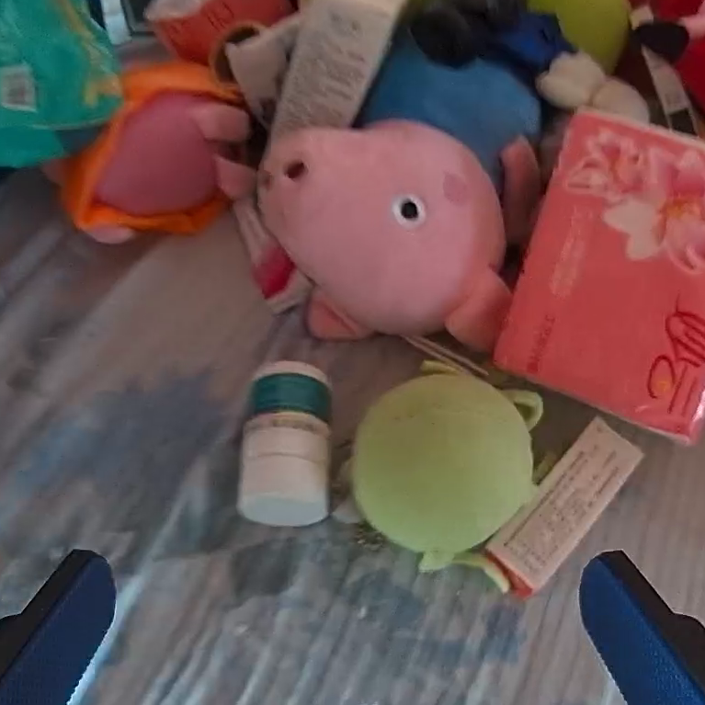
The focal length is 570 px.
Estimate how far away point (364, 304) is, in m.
0.227
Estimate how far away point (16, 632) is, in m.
0.077
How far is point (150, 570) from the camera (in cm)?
21.4
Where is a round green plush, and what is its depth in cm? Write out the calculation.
Position in the image: (443, 449)
Endpoints: (353, 467), (532, 460)
Apparent size = √((532 - 353)² + (467 - 460)²) = 179 px
Real size ≈ 6.4 cm
Distance = focal length · real size / apparent size = 570 · 6.4 / 179 = 20.4 cm
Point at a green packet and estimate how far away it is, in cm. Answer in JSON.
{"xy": [25, 71], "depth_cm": 23.3}
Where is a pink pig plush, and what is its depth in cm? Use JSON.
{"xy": [387, 216], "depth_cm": 20.6}
